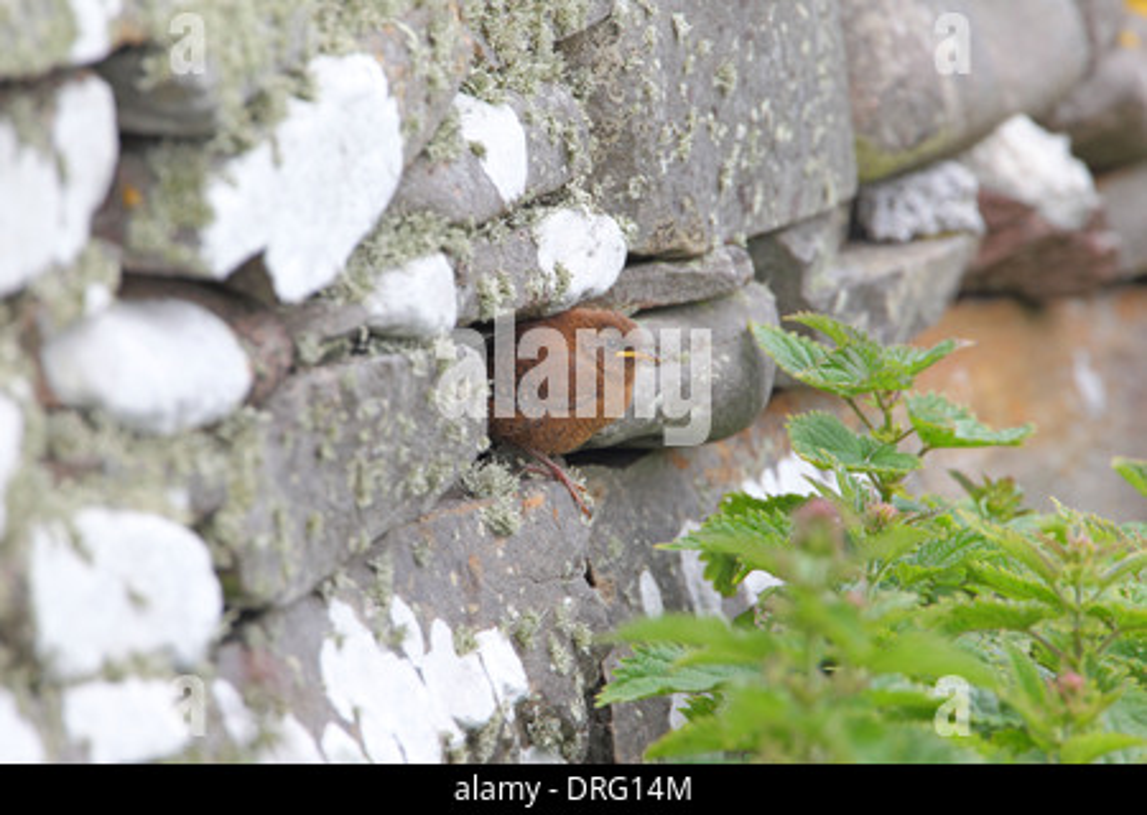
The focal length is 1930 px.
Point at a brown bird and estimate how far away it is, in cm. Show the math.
Location: (567, 398)
Edge pixels: (518, 446), (620, 314)
Span in the image = √((620 - 518)² + (446 - 314)²) = 167 px
Real span ≈ 7.5 cm
Depth = focal length × real span / span in the image = 1930 × 7.5 / 167 = 86.7 cm
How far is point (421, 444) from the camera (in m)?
0.740
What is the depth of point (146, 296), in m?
0.625
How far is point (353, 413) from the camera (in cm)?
69.0
